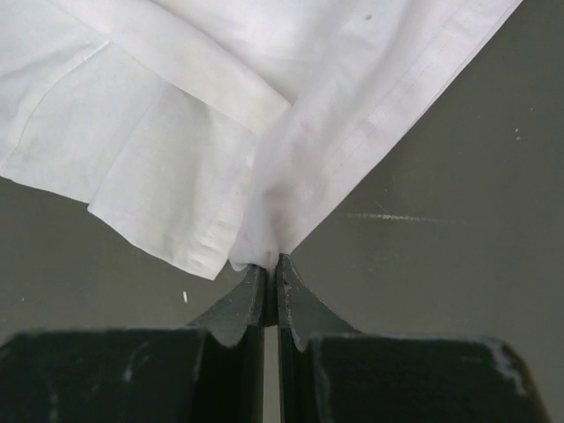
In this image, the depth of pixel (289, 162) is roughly 7.1 inches.
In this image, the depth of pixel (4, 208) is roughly 9.3 inches.
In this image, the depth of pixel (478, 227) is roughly 9.0 inches.
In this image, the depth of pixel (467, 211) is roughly 8.9 inches.
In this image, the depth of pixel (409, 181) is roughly 8.8 inches.
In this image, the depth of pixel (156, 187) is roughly 8.4 inches.
